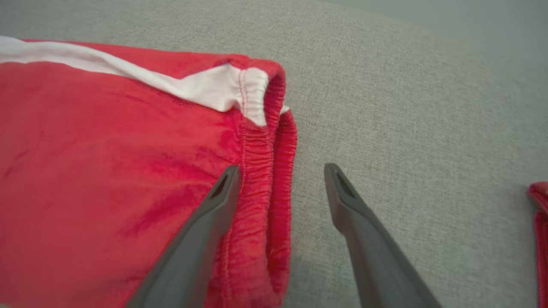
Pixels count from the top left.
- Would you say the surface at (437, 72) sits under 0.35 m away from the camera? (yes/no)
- yes
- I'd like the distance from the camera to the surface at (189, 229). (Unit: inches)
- 2.8 in
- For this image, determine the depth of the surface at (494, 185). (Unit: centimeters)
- 13.5 cm
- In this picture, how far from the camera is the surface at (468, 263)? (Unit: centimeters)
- 11.4 cm
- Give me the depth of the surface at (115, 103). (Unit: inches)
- 5.0 in
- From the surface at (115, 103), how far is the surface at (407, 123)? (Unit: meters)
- 0.197 m
